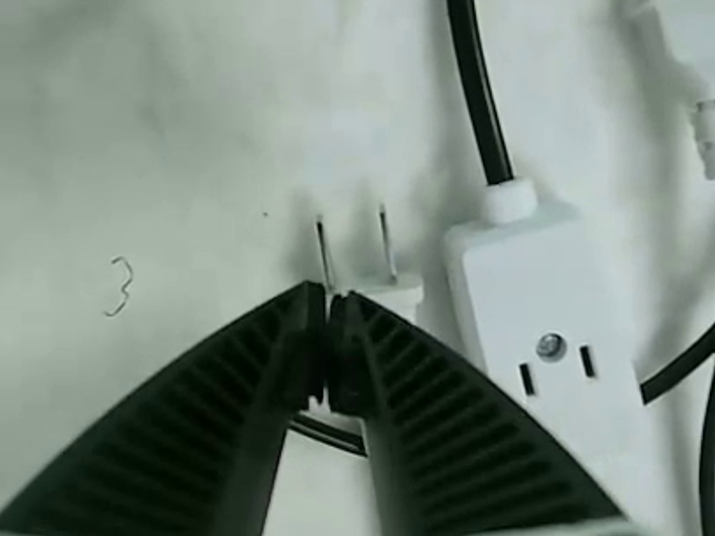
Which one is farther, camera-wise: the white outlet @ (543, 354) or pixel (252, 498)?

The white outlet @ (543, 354)

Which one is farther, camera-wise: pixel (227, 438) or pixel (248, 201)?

Pixel (248, 201)

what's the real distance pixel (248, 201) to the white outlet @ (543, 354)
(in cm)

Approx. 6.7cm

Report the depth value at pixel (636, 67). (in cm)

Approx. 16.0cm

